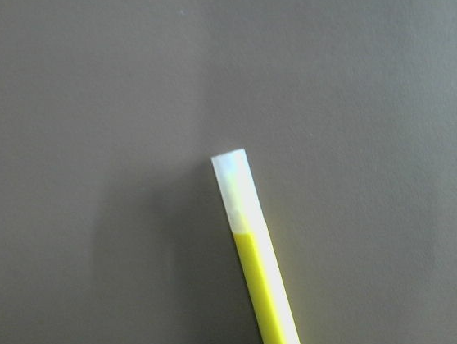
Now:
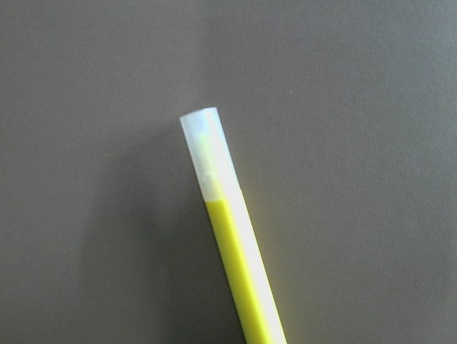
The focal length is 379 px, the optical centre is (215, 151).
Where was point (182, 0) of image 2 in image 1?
[214, 52]
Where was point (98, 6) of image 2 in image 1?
[139, 56]
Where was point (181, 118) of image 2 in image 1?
[212, 158]
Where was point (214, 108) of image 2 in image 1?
[243, 150]
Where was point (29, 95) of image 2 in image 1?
[76, 135]
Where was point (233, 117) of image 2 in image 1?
[258, 156]
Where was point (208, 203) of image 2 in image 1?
[235, 234]
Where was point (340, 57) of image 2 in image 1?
[355, 104]
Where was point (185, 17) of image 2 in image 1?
[216, 67]
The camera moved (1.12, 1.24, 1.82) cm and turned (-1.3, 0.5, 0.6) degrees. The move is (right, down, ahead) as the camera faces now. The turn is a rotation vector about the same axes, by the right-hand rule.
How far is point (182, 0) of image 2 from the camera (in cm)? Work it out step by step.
Match in image 1: (214, 52)
Lens distortion: small
Without the rotation = (214, 52) rotated by (1.3, -0.5, -0.6) degrees = (210, 43)
Parallax in y = 43 - 0 = 43 px
Pixels from centre = 43 - 151 = -108 px
Depth = (focal length · move down - pixels from centre · move ahead) / parallax = (379 · 1.24 - (-108) · 1.82) / 43 = (469.96 - (-196.56)) / 43 = 666.52 / 43 = 15.5 cm
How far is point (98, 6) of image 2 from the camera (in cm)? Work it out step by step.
Match in image 1: (139, 56)
Lens distortion: small
Without the rotation = (139, 56) rotated by (1.3, -0.5, -0.6) degrees = (134, 47)
Parallax in y = 47 - 6 = 41 px
Pixels from centre = 47 - 151 = -104 px
Depth = (focal length · move down - pixels from centre · move ahead) / parallax = (379 · 1.24 - (-104) · 1.82) / 41 = (469.96 - (-189.28)) / 41 = 659.24 / 41 = 16.1 cm
